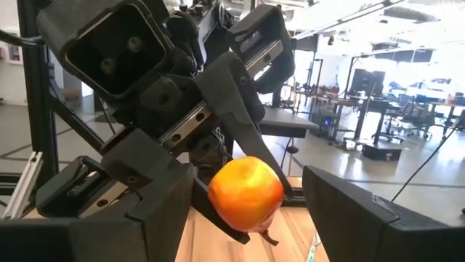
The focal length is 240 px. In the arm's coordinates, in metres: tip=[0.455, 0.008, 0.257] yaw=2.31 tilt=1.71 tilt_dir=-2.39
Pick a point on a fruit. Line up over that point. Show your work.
Fruit: at (245, 193)
Going straight down, the gripper lands at: (253, 172)
Gap right in the picture ≈ -0.003 m
Gap up in the picture ≈ -0.017 m
Picture right, in the arm's axes = (cos(yaw), sin(yaw)) = (cos(2.31), sin(2.31)) = (-0.674, 0.739)
Picture up, in the arm's axes = (-sin(yaw), cos(yaw)) = (-0.739, -0.674)
Move = gap right · picture right + gap up · picture up = -0.003 · (-0.674, 0.739) + (-0.017) · (-0.739, -0.674) = (0.015, 0.009) m
Goal = tip + move = (0.455, 0.008) + (0.015, 0.009) = (0.470, 0.017) m
Distance to move = √(0.015² + 0.009²) = 0.017 m
Lined up to begin with (within 0.02 m)? 0.017 < 0.02, so yes
